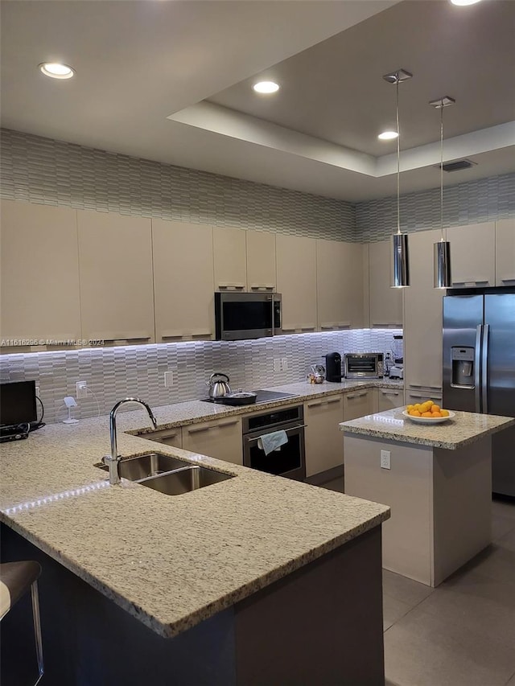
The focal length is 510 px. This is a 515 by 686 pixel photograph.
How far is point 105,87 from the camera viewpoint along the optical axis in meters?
2.56

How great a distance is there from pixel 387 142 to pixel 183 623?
3.97 meters

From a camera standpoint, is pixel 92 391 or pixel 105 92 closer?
pixel 105 92

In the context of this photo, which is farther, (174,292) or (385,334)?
(385,334)

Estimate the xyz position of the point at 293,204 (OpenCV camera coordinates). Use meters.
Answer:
(0.35, -1.37, 5.05)

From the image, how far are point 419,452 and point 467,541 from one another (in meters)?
0.76

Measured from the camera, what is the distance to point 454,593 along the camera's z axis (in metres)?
2.86

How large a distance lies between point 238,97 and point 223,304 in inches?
57.7

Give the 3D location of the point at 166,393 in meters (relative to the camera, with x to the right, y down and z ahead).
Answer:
(-0.72, 0.40, 4.05)

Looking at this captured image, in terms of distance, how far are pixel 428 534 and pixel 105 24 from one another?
9.72 feet

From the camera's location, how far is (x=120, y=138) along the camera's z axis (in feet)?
11.0

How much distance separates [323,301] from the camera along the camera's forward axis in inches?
195

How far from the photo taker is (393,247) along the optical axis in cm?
296

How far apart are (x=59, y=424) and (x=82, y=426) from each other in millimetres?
209

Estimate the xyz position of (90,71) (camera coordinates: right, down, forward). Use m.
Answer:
(-0.78, -1.27, 2.40)

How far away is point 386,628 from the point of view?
2.56m

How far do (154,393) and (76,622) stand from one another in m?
2.18

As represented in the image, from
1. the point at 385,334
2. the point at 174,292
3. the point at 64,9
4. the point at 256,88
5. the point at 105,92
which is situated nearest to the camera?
the point at 64,9

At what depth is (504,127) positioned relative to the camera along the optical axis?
12.5 feet

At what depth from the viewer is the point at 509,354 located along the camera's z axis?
4035mm

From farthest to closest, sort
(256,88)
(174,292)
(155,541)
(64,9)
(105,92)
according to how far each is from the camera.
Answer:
(174,292) → (256,88) → (105,92) → (64,9) → (155,541)

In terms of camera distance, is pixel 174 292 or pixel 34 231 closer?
pixel 34 231

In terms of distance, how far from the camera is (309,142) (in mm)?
3953
